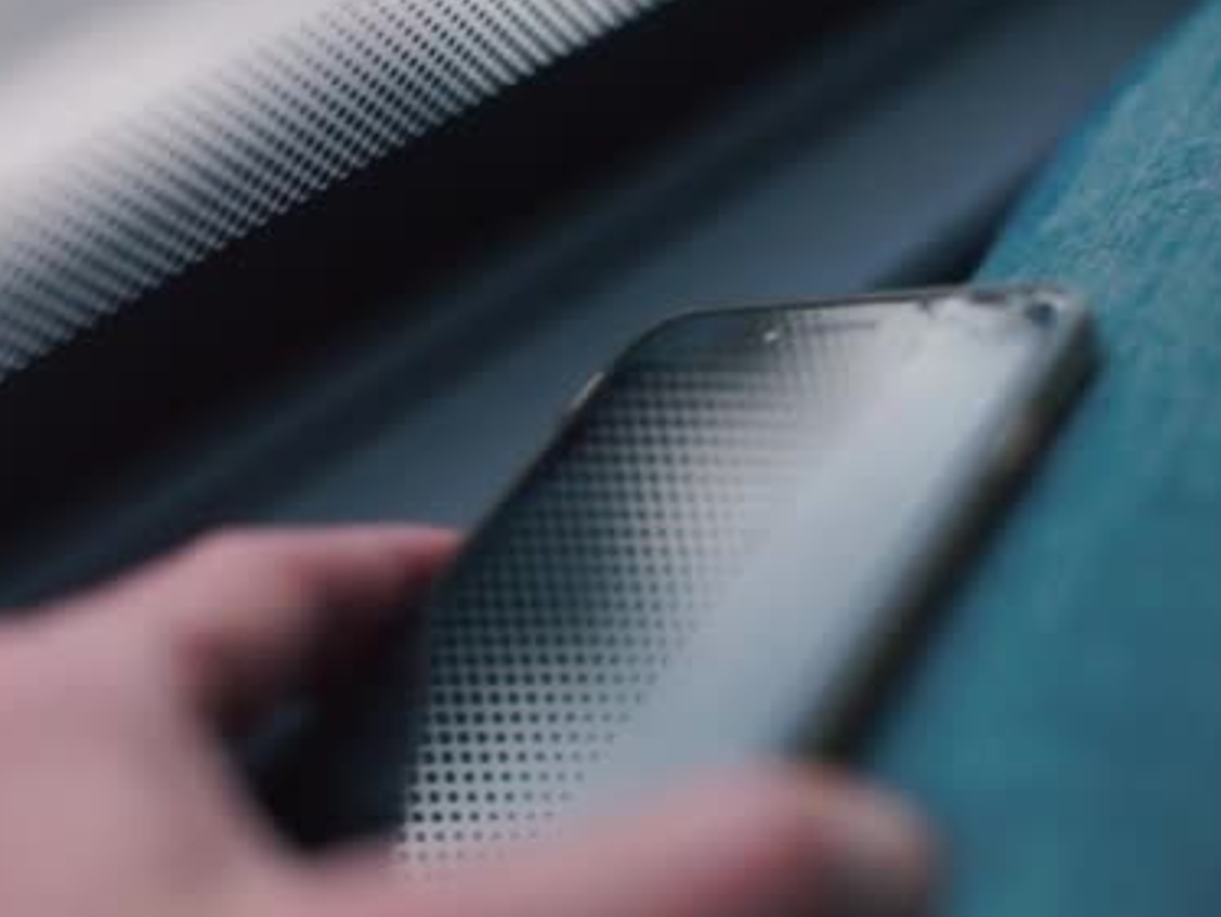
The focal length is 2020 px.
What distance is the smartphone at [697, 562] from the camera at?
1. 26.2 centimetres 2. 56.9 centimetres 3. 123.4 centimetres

1.

